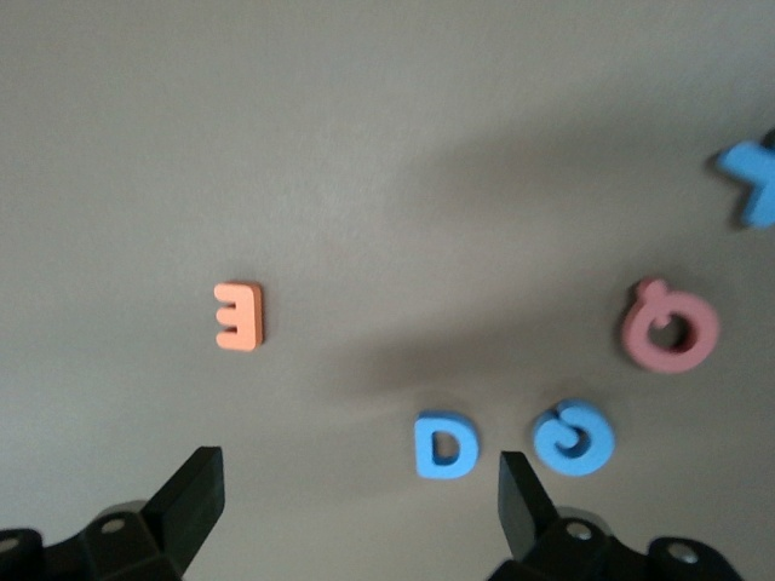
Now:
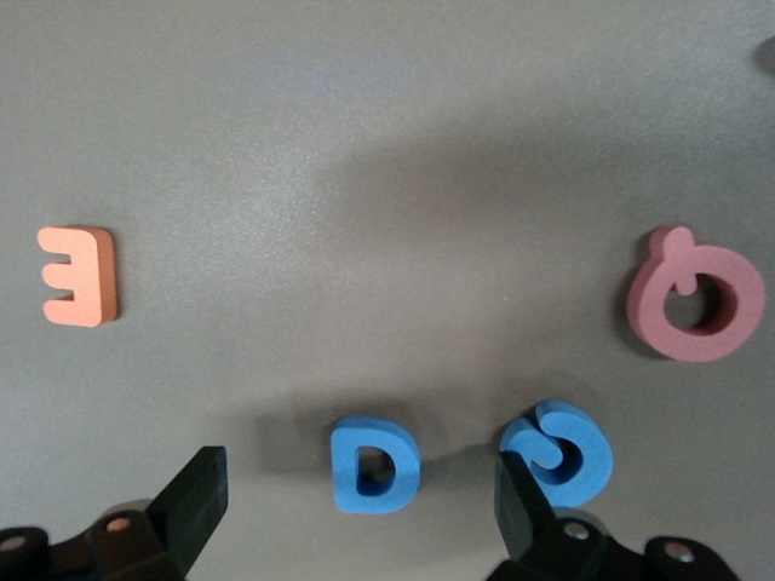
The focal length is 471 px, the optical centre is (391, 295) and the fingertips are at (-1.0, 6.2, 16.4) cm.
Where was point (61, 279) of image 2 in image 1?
[229, 318]
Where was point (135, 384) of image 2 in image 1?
[274, 389]
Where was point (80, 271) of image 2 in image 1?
[241, 313]
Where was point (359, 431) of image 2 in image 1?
[433, 420]
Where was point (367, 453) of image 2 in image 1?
[439, 435]
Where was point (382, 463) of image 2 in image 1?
[450, 442]
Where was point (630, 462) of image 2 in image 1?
[627, 444]
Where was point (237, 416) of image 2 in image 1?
[345, 410]
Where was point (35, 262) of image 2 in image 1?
[212, 307]
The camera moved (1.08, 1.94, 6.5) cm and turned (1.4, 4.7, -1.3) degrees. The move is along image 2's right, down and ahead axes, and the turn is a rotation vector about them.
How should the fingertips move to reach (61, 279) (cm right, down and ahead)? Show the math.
In image 1: (229, 318)
Lens distortion: small
With the camera's turn undone = (229, 318) rotated by (-1.4, -4.7, 1.3) degrees = (184, 326)
Parallax in x = 184 - 61 = 123 px
Pixels from centre = 184 - 391 = -207 px
Depth = (focal length × move right - pixels from centre × move ahead) / parallax = (471 × 1.08 - (-207) × 6.5) / 123 = (508.68 - (-1345.5)) / 123 = 1854.18 / 123 = 15.1 cm
Right of the camera = (x - centre x) × depth / focal length = (61 - 391) × 15.1 / 471 = -10.6 cm
Down from the camera = (y - centre y) × depth / focal length = (279 - 295) × 15.1 / 471 = -0.5 cm
Offset = (right, down, depth) - fingertips = (-10.6, -0.5, 15.1) - (-1.0, 6.2, 16.4) = (-9.6, -6.7, -1.3) cm
Between the fingers? no
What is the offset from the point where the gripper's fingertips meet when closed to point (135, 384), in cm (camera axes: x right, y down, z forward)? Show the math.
In image 1: (274, 389)
Lens distortion: small
With the camera's turn undone = (274, 389) rotated by (-1.4, -4.7, 1.3) degrees = (229, 400)
Parallax in x = 229 - 135 = 94 px
Pixels from centre = 229 - 391 = -162 px
Depth = (focal length × move right - pixels from centre × move ahead) / parallax = (471 × 1.08 - (-162) × 6.5) / 94 = (508.68 - (-1053)) / 94 = 1561.68 / 94 = 16.6 cm
Right of the camera = (x - centre x) × depth / focal length = (135 - 391) × 16.6 / 471 = -9.0 cm
Down from the camera = (y - centre y) × depth / focal length = (384 - 295) × 16.6 / 471 = 3.1 cm
Offset = (right, down, depth) - fingertips = (-9.0, 3.1, 16.6) - (-1.0, 6.2, 16.4) = (-8.0, -3.1, 0.2) cm
Between the fingers? no
